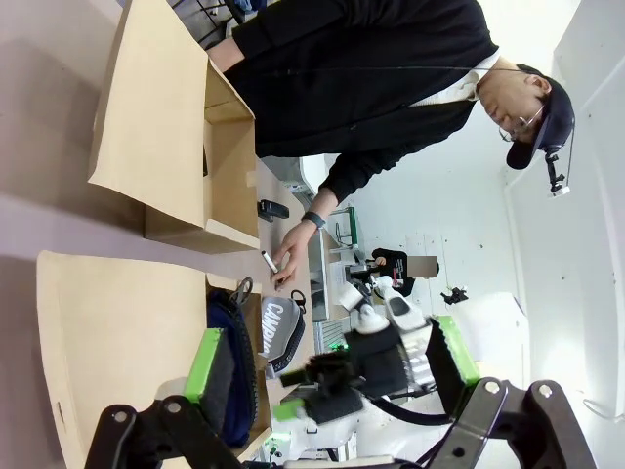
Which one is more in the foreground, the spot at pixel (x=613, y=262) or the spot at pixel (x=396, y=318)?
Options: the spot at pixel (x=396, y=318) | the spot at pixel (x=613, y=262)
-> the spot at pixel (x=396, y=318)
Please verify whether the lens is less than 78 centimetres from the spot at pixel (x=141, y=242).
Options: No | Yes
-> Yes
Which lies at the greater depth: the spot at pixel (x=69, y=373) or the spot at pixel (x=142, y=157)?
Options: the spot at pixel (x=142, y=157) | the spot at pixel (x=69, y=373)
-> the spot at pixel (x=142, y=157)
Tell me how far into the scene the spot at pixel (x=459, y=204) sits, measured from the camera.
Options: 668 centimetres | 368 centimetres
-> 368 centimetres
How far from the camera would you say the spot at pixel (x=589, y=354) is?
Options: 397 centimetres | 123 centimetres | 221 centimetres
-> 221 centimetres
